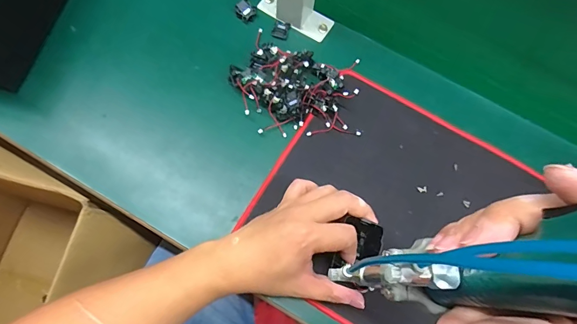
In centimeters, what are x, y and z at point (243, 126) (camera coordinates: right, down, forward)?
(-5.3, -4.2, 44.5)

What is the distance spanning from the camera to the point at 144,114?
0.450 metres

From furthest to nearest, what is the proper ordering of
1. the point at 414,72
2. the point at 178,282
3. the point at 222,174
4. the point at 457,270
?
1. the point at 414,72
2. the point at 222,174
3. the point at 178,282
4. the point at 457,270

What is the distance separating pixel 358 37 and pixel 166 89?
25.1cm

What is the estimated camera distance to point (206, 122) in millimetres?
450

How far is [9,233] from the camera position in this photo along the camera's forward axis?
2.786ft

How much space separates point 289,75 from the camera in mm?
454

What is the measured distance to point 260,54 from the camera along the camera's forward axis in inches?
17.96

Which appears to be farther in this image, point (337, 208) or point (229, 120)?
point (229, 120)

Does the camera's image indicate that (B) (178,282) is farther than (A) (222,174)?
No

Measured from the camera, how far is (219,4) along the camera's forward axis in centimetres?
48.9

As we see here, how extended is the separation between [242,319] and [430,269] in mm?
445

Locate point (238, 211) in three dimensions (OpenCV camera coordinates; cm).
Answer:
(-5.6, 5.5, 42.1)

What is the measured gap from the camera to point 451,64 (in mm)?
567

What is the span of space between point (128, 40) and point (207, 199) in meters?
0.230

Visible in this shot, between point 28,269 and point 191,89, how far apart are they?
0.749 meters

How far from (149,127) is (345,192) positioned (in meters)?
0.245

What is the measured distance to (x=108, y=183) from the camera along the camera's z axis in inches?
16.67

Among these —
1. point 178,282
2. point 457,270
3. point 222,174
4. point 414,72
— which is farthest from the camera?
point 414,72

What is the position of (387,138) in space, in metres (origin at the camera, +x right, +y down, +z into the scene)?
(0.120, -0.029, 0.453)

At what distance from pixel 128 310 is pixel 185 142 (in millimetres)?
191

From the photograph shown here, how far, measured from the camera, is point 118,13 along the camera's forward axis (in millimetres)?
484

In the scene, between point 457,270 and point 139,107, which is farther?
point 139,107
